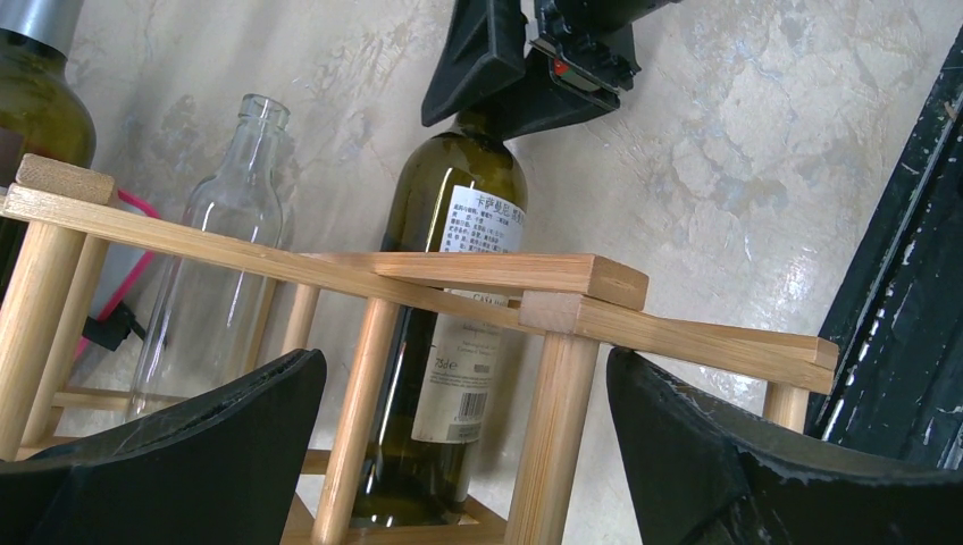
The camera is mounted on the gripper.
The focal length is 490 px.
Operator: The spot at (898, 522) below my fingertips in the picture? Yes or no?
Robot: yes
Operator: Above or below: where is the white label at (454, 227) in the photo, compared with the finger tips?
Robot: above
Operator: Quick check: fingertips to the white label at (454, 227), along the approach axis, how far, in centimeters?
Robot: 9.7 centimeters
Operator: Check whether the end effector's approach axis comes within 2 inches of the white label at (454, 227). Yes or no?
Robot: yes
